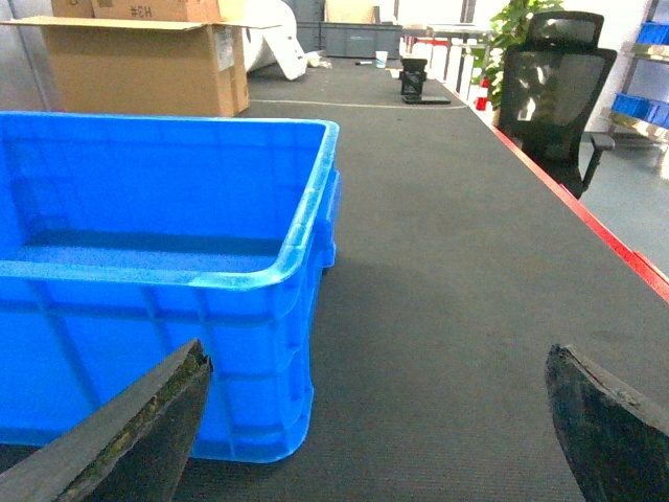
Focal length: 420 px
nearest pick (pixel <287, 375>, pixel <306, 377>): Pixel <287, 375>
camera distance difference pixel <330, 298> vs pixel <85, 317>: 0.24 meters
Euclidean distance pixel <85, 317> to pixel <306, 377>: 0.16 meters
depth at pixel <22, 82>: 1.10 meters
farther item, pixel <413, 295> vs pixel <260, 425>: Pixel <413, 295>
